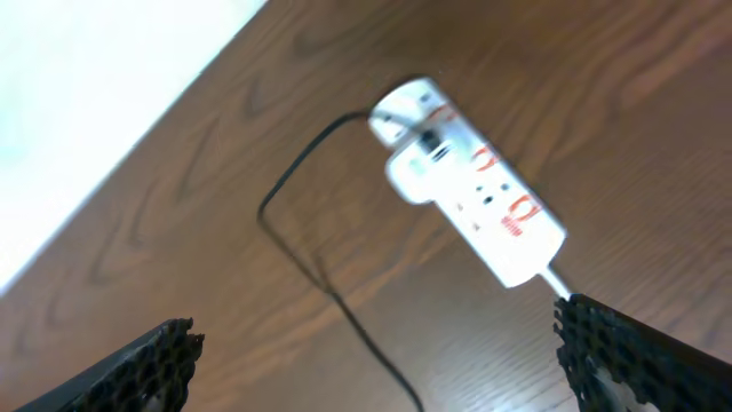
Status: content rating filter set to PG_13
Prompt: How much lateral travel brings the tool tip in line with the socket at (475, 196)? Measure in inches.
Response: Right 3.9 in.

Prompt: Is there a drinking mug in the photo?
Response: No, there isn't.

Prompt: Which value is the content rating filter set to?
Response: PG_13

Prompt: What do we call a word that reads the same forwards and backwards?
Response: It is called a palindrome.

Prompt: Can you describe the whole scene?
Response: A white power strip with red markings lies on a brown wood-grain surface, with a dark cable trailing beside it. Two black, textured gripper fingers reach in from the bottom corners. A pale, bright area fills the upper left corner.

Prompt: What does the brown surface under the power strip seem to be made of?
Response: It seems to be made of wood, or something with a wood-grain finish.

